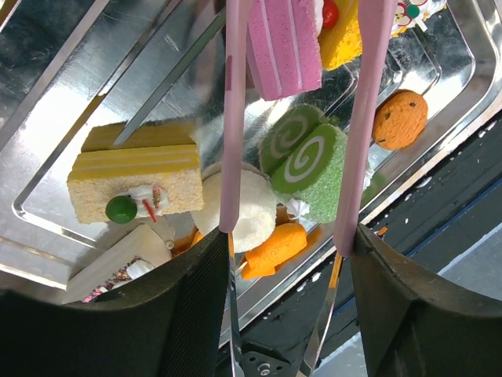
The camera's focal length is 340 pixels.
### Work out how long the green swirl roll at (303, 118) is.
0.051 metres.

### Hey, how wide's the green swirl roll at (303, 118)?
0.022 metres.

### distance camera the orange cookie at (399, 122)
0.232 metres.

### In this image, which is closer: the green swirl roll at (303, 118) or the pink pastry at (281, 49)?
The pink pastry.

